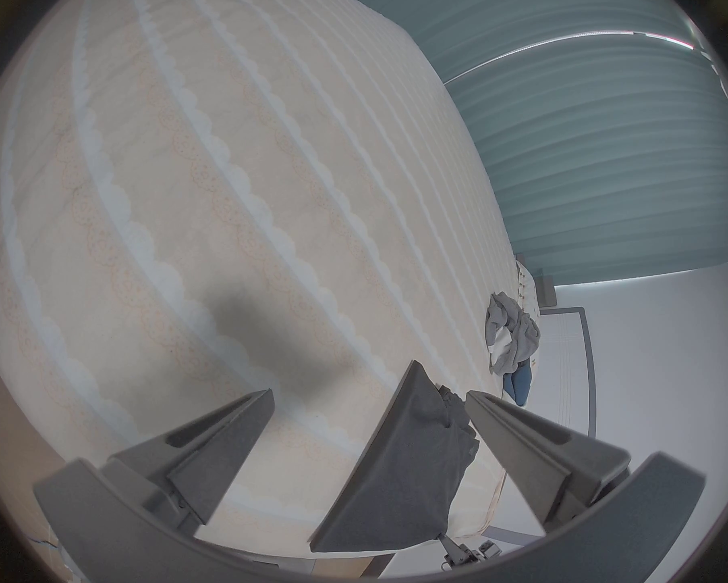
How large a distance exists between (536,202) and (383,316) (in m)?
1.598

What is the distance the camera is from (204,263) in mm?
108

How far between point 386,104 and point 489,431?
1.388 feet

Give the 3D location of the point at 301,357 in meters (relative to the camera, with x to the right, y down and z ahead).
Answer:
(-0.046, 0.049, 0.147)

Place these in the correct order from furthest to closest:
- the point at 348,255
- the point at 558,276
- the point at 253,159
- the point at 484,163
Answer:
the point at 558,276 > the point at 484,163 > the point at 348,255 > the point at 253,159

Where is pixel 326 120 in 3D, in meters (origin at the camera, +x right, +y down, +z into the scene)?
(-0.041, -0.182, 0.184)

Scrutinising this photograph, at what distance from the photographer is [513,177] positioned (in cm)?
109.8

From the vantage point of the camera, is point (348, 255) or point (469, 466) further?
point (469, 466)

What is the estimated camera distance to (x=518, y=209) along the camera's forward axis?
4.000 feet

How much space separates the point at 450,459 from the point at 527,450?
332mm

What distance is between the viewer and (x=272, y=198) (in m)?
0.143

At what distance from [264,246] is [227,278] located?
0.034 meters

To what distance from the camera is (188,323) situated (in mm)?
98

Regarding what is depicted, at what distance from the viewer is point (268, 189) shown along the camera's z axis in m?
0.140

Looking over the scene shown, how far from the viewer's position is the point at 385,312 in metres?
0.216

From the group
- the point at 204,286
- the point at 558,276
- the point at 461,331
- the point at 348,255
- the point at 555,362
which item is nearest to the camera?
the point at 204,286

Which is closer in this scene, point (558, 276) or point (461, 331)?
point (461, 331)

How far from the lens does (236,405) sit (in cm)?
7.1

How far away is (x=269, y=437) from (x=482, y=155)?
1.641 m

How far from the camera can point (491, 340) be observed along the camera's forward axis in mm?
477

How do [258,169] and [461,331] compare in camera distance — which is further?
[461,331]

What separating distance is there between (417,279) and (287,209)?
17.9 centimetres

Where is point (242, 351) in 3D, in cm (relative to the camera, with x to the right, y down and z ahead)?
(-7.7, 3.7, 11.9)
